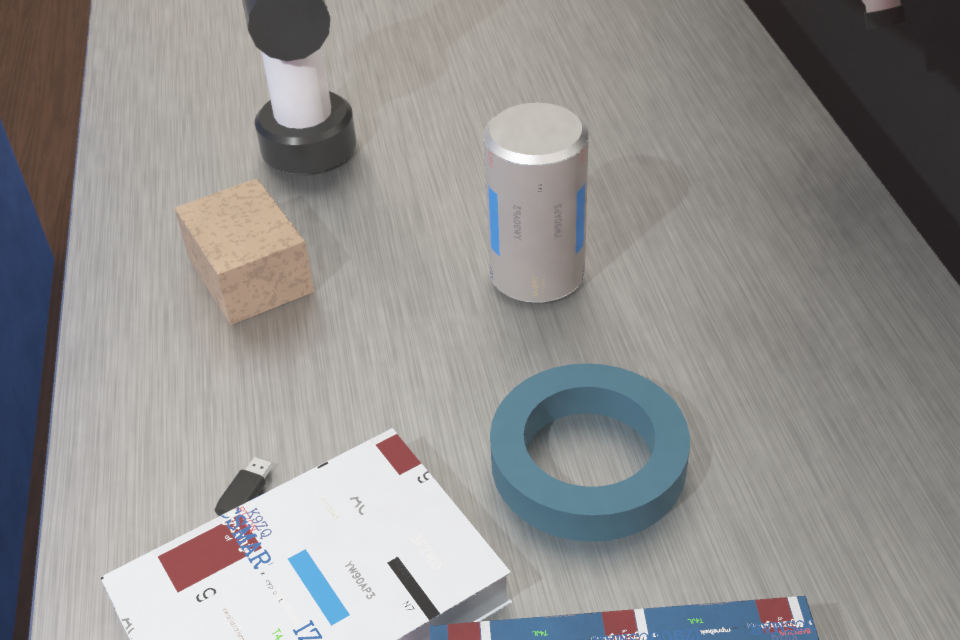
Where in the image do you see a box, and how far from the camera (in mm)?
[245, 250], 771 mm

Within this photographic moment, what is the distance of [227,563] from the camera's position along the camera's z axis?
0.613m

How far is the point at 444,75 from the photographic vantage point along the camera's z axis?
1.007 m

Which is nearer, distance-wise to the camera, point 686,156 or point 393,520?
point 393,520

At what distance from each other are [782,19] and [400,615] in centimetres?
106.2

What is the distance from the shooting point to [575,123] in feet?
2.396

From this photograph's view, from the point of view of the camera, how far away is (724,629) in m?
0.566

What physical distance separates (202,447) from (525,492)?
0.676ft

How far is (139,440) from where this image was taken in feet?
2.347

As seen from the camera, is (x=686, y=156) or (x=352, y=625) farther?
(x=686, y=156)

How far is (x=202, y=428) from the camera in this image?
0.720 m

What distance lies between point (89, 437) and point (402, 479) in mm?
211

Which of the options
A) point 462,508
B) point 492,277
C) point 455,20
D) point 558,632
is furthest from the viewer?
point 455,20

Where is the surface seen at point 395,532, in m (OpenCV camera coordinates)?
(-0.045, 0.114, 0.623)

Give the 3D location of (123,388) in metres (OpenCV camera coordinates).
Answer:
(-0.230, 0.044, 0.748)

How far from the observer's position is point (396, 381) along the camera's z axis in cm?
74.3

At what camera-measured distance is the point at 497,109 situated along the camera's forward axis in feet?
3.165

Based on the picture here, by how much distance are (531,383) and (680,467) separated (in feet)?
0.348
